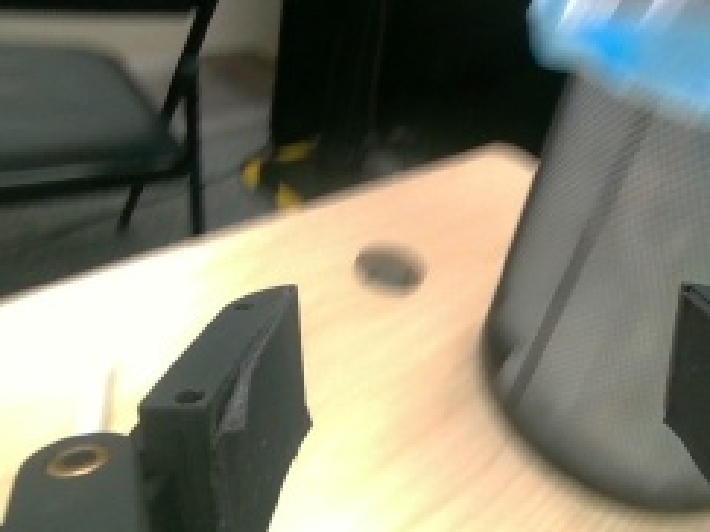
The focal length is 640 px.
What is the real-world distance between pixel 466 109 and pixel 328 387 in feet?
4.174

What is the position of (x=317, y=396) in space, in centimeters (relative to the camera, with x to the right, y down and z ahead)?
(-2.0, 7.1, 34.9)

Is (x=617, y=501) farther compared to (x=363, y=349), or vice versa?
(x=363, y=349)

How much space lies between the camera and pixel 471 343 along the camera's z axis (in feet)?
1.328

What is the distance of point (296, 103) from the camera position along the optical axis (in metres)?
1.605

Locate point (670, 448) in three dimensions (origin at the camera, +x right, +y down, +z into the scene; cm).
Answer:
(15.7, 9.1, 29.7)

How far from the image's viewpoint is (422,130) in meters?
1.624

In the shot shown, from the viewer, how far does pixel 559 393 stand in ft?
1.029

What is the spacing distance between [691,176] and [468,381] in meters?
0.189

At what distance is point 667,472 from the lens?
30.5 centimetres

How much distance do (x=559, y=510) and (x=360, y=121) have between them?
1.390 meters

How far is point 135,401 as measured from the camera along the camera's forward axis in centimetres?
32.6

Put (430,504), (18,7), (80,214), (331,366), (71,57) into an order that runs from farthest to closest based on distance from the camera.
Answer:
(80,214), (71,57), (18,7), (331,366), (430,504)

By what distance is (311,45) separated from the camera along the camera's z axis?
1498mm

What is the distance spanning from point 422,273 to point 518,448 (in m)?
0.154

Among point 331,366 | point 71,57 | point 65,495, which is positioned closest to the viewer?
point 65,495

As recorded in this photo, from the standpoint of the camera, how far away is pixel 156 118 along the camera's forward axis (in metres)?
1.026

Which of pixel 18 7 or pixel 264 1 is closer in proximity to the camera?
pixel 18 7

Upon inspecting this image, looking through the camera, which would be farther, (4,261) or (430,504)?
(4,261)

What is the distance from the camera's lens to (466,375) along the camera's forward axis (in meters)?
0.381

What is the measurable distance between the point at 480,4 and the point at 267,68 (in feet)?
3.558

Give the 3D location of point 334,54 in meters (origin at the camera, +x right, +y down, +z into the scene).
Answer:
(-0.043, -0.500, 1.533)

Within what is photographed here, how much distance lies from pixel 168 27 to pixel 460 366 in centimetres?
154.9
